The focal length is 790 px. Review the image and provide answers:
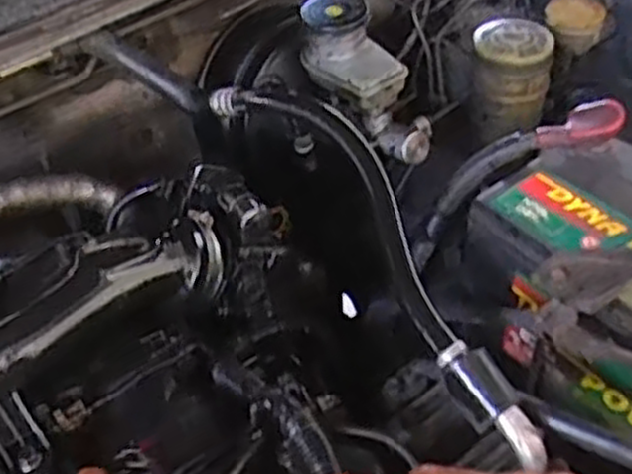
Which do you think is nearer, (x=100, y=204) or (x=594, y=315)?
(x=594, y=315)

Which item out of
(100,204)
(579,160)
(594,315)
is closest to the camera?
(594,315)

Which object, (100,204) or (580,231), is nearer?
(580,231)

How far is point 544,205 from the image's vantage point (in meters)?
0.645

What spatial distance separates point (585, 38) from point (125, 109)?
503 millimetres

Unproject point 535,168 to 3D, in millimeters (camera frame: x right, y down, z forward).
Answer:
(192, -60, 695)

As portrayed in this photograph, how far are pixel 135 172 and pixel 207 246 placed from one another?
0.290 metres

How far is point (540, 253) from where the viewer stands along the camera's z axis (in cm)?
63.8

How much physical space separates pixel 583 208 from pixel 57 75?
1.778 ft

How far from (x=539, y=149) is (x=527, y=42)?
0.459 feet

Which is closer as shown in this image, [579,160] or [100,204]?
[579,160]

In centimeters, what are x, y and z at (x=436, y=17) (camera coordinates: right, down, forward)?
(13.7, -25.0, 90.0)

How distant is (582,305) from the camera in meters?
0.616

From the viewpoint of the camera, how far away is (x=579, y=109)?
0.680 meters

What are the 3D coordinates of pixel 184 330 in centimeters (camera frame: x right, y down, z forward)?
(-11.0, 7.8, 65.9)

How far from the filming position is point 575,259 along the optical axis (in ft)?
2.017

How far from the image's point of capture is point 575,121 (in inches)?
26.40

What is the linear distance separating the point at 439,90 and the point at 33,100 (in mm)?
436

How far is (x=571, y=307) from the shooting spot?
0.625 meters

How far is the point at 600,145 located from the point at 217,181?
33.9 centimetres

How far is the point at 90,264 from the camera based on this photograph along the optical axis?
2.062ft

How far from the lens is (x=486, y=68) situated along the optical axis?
2.543ft

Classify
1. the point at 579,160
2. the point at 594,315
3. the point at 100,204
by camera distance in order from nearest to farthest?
the point at 594,315
the point at 579,160
the point at 100,204
